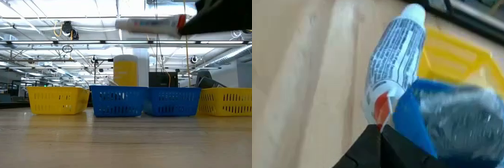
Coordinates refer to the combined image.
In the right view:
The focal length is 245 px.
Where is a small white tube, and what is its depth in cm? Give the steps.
Pixel: (394, 62)
Endpoints: (369, 60), (418, 69)
Size in pixels = √((418 − 369)² + (69 − 60)²) = 50 px
Real size ≈ 2.5 cm
Distance from the camera = focal length × real size ÷ size in pixels = 245 × 2.5 ÷ 50 = 12.2 cm
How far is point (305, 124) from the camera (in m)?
0.245
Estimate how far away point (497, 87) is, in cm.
36.5
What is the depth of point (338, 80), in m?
0.306
